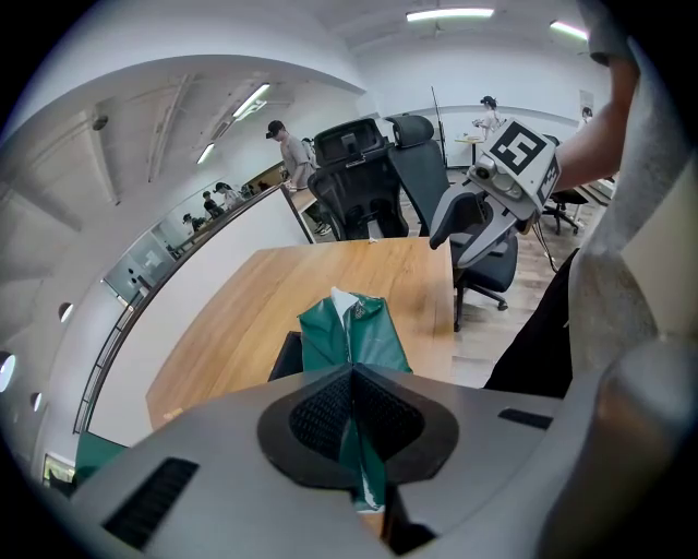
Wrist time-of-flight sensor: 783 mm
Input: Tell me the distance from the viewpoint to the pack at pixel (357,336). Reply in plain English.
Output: 12.9 cm or so.
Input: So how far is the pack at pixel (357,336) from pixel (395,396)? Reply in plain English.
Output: That's roughly 6.5 cm.
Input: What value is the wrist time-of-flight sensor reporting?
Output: The wrist time-of-flight sensor is reporting 783 mm.
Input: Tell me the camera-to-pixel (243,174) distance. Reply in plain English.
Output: That's 431.7 cm.
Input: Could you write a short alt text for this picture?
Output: A gripper holds a shiny green package in front of a wooden table, while people work in the background.
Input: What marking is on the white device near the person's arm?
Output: It has a square black-and-white marker that looks like a fiducial tag.
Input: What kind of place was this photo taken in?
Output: It was taken in a bright indoor workspace with white walls, desks and office chairs.
